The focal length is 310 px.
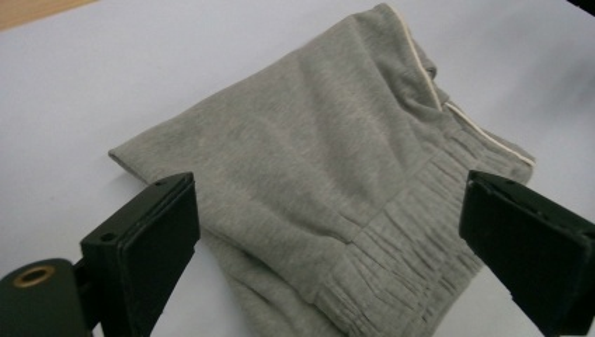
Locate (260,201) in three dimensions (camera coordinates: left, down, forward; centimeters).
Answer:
(2.1, 1.8, 17.2)

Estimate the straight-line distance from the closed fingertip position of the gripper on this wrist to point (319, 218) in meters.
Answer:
0.052

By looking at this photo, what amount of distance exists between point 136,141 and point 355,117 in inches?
5.37

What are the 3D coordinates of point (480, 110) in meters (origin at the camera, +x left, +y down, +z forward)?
(-0.159, -0.051, 0.263)

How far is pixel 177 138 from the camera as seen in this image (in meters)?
0.191

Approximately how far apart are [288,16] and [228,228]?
0.734ft

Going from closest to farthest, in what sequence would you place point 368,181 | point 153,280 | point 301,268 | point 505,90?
point 153,280, point 301,268, point 368,181, point 505,90

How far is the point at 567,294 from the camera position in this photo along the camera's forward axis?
0.206ft

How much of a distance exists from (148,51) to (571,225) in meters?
0.278

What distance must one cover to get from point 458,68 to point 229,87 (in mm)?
214

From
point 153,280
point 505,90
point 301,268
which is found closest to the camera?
point 153,280

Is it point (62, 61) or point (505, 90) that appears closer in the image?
point (62, 61)

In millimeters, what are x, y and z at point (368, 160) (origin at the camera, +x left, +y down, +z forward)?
(-42, -5, 183)

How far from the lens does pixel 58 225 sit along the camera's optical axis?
17.5 centimetres

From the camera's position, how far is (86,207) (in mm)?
182

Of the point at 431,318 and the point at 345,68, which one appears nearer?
the point at 431,318

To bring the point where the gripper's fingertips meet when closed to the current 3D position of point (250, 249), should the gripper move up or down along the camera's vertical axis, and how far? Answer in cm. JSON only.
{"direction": "down", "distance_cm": 3.3}

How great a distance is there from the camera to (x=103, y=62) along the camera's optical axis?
23.6 cm

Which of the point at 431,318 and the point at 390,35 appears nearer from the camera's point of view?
the point at 431,318

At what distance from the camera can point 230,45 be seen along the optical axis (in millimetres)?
262

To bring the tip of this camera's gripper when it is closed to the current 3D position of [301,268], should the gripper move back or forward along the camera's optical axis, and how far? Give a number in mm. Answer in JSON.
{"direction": "forward", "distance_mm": 37}

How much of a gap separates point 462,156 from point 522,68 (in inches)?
7.04

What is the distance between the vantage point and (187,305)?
16.4cm

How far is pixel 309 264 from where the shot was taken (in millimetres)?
149

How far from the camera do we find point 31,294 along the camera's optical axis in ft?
0.179

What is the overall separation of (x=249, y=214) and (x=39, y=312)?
0.358 ft

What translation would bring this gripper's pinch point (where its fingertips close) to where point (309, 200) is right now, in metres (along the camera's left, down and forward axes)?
(0.003, 0.010, 0.054)
